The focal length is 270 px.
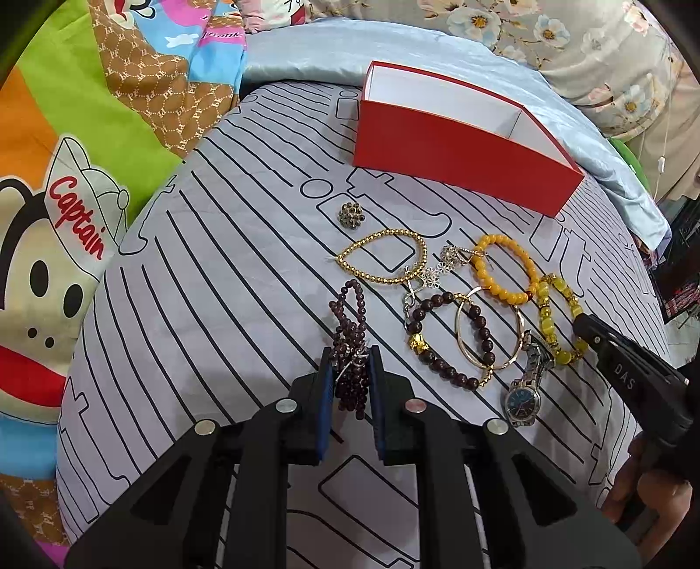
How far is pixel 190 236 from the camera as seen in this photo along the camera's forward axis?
169mm

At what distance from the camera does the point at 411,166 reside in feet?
0.71

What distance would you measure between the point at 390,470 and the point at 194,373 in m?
0.12

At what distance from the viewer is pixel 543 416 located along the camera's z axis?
13.1 centimetres

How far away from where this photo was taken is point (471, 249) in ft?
0.63

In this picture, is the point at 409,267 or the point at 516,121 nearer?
the point at 409,267

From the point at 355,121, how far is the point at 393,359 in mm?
266

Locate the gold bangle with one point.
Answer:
(490, 333)

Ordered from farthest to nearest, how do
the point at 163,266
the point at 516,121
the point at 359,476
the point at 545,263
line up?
the point at 516,121, the point at 545,263, the point at 163,266, the point at 359,476

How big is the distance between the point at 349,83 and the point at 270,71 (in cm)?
12.7

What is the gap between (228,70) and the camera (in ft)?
0.95

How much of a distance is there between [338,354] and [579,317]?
8.01 inches

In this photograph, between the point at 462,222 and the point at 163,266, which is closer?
the point at 163,266

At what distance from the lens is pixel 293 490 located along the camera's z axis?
0.10 m

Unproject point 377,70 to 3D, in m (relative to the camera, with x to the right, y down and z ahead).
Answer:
(0.036, -0.283, 0.272)

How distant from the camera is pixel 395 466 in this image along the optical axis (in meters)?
0.12

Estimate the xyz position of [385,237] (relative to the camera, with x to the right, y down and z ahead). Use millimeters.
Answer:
(25, -34, 188)

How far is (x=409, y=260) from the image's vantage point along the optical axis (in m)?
0.18
